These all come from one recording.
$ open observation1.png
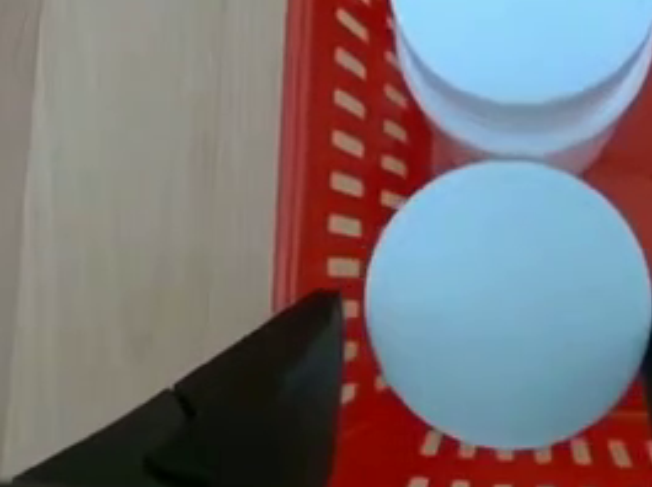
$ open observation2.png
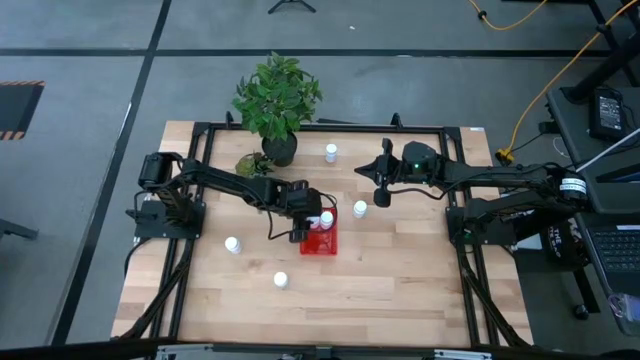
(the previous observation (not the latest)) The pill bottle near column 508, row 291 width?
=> about 0.033 metres
